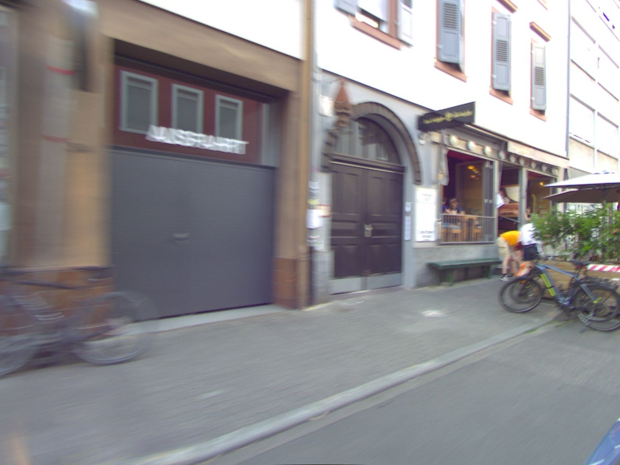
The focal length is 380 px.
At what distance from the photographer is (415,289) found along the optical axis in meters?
7.96

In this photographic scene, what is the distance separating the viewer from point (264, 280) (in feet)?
21.0

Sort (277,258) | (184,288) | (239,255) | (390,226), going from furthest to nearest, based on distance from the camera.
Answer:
(390,226) > (277,258) > (239,255) > (184,288)

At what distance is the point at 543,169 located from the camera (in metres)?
12.4

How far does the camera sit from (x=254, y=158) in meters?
7.24

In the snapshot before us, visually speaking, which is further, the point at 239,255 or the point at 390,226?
the point at 390,226

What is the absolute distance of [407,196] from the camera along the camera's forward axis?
8.40 m

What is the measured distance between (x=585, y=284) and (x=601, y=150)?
46.3 ft

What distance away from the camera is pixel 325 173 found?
6.66 m

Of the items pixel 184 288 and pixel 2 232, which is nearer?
pixel 2 232

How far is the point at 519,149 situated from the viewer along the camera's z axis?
10740 mm

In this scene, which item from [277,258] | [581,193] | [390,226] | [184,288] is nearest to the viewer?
[184,288]

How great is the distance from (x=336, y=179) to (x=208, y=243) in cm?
271

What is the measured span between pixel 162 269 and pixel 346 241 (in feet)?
11.2

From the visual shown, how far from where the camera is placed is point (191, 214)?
5.66 metres

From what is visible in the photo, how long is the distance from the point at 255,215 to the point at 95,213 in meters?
2.34

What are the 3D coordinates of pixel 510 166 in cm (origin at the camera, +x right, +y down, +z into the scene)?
(572, -183, 1079)

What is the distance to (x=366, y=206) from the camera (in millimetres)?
7668

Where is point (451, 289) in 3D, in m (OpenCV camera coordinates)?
(2.98, 1.16, 8.03)

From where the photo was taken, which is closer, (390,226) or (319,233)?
(319,233)

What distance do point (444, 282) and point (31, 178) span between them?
25.1 feet

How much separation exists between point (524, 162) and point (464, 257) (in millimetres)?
4464

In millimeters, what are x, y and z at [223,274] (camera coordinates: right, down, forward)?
(-1315, 627, 5946)
